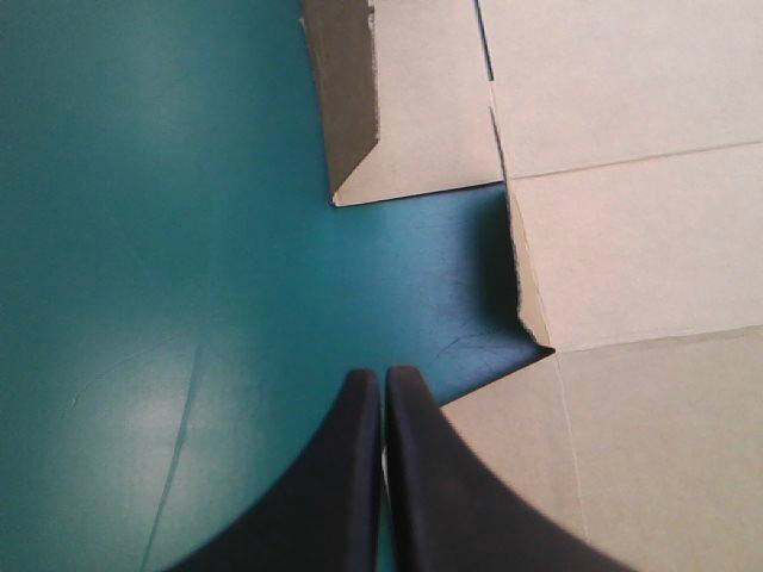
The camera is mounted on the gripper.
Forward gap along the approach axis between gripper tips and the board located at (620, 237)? 8.2in
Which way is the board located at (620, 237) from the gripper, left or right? right
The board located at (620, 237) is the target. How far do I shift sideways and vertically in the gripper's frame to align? right: 5.3in, down: 1.4in
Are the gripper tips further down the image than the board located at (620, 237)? yes
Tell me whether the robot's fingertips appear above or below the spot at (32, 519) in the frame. above
